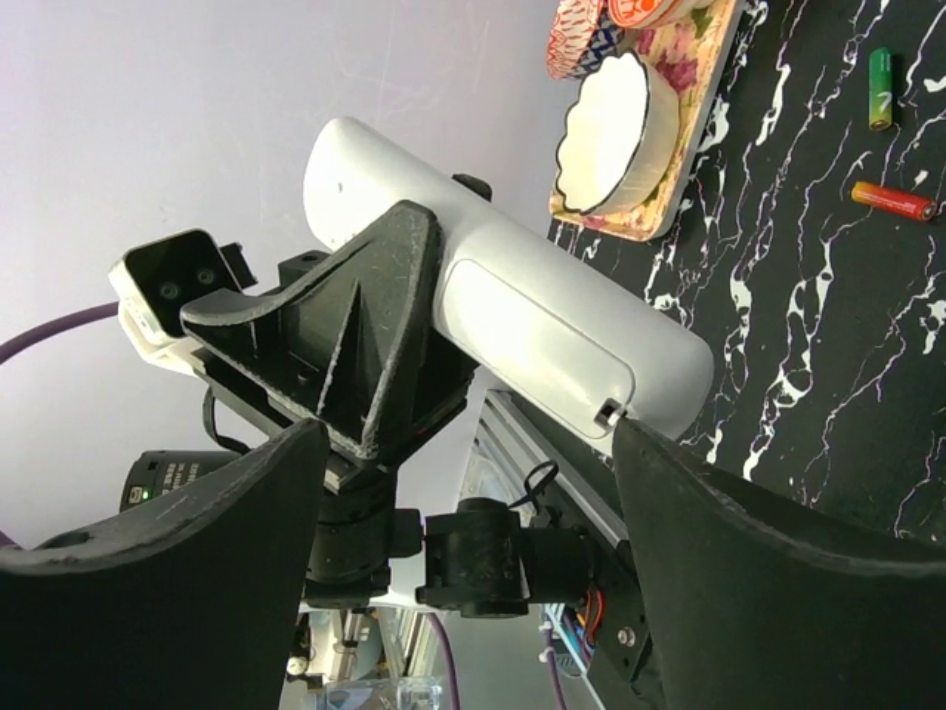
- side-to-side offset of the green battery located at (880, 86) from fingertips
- 8.7 in right
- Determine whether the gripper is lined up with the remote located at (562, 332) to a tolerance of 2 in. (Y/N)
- Y
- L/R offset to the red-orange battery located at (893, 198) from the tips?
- 8.5 in right
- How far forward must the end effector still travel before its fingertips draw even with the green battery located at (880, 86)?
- roughly 9.1 in
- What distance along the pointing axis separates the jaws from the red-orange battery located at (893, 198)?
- roughly 6.8 in
